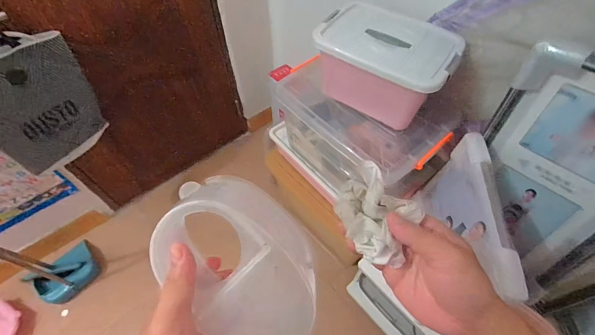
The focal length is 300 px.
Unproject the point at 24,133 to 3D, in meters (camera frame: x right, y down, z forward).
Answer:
(-0.930, -0.118, 1.013)

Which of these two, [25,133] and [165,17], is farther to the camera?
[165,17]

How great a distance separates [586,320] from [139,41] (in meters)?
1.72

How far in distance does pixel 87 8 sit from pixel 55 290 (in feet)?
3.88

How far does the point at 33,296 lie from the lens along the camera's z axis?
4.344ft

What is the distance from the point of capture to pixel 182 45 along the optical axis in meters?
1.32

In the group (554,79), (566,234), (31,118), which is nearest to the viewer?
(554,79)

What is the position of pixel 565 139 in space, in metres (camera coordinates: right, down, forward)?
(0.585, -0.061, 0.640)

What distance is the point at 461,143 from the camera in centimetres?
77.4

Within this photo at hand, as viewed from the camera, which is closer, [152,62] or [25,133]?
[25,133]

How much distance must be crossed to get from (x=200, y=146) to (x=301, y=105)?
0.96 meters

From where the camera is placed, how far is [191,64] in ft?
4.58

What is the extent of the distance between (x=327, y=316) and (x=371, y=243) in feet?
4.35

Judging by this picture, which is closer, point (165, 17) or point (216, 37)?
point (165, 17)

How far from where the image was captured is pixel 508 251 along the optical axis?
581 millimetres

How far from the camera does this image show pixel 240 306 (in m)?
0.23

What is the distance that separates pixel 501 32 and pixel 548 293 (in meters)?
0.70

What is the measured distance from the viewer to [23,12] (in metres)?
0.89

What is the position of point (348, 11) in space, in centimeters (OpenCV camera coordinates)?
(14.5, -44.6, 83.3)

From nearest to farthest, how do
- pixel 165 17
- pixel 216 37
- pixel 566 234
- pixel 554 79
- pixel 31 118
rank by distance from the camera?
pixel 554 79
pixel 566 234
pixel 31 118
pixel 165 17
pixel 216 37

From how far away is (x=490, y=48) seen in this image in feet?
2.54

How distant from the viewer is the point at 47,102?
1019 millimetres

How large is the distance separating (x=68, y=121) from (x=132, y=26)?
43.7 cm
